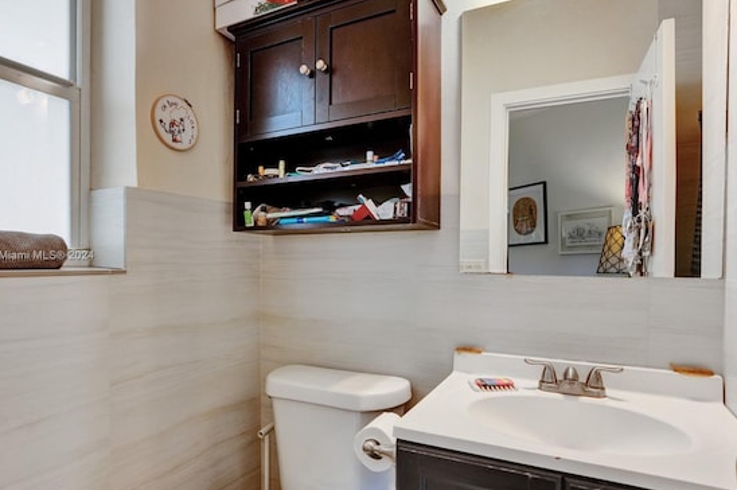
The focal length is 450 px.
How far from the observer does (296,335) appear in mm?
1623

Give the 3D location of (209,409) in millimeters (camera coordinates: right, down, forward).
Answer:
(-530, 547, 1460)

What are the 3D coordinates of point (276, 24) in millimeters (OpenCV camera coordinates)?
(-296, -702, 1445)

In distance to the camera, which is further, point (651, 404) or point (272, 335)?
point (272, 335)

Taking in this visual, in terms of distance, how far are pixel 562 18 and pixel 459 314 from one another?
89 centimetres

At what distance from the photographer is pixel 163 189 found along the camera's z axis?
4.36ft

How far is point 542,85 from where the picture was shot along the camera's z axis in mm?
1308

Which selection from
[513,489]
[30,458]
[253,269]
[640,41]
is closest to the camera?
[513,489]

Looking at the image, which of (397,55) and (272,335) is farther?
(272,335)

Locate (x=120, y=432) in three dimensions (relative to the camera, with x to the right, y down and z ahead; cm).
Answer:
(-67, 51, 118)

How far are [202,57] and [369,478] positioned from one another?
4.67ft

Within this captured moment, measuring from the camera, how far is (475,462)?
2.78 feet

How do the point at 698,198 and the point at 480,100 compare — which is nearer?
the point at 698,198

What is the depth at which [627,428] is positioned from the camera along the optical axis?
1.02 metres

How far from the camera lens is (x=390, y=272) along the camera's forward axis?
1.47m

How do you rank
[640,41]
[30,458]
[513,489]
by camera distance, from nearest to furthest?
1. [513,489]
2. [30,458]
3. [640,41]

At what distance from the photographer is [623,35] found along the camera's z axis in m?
1.23

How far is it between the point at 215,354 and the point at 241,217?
47 centimetres

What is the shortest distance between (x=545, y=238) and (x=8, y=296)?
133 cm

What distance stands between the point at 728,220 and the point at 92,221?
1.63 meters

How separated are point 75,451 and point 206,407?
0.42m

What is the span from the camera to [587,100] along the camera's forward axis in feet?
4.13

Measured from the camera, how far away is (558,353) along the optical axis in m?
1.26
